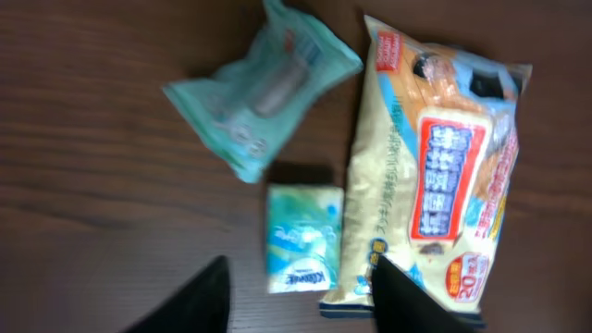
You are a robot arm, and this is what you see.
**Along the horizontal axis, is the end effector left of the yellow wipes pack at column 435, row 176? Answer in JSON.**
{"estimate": true}

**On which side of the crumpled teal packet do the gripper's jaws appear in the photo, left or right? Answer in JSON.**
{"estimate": "right"}

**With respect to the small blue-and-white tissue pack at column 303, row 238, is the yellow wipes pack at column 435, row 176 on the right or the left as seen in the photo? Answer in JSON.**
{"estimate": "right"}

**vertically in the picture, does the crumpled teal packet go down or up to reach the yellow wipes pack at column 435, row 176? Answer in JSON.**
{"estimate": "down"}

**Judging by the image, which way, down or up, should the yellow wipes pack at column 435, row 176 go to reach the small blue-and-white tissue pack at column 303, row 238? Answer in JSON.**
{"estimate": "down"}

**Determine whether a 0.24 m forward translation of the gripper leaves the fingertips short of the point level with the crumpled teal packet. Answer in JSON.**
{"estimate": false}

